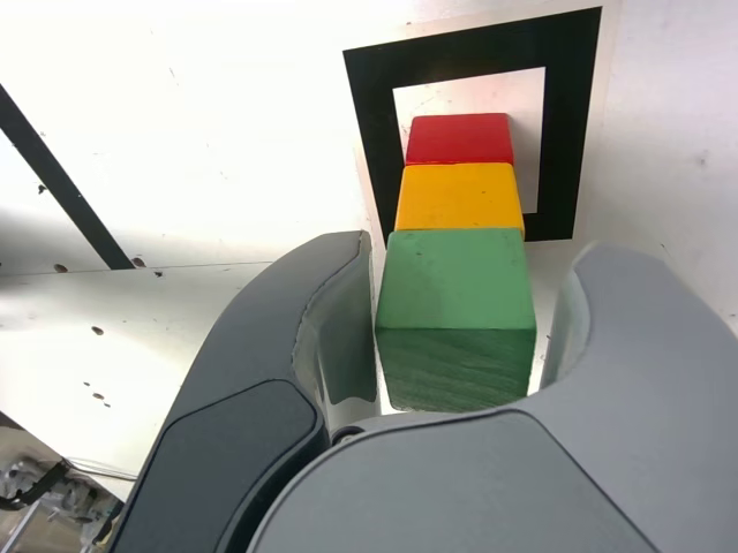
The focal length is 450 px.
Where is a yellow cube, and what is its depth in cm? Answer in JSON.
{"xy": [462, 195], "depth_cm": 14.5}
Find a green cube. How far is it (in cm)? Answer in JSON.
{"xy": [454, 316], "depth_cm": 10.6}
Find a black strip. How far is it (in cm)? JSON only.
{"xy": [21, 133], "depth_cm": 23.5}
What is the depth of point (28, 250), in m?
0.300
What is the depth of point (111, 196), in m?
0.256
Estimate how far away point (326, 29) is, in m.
0.177
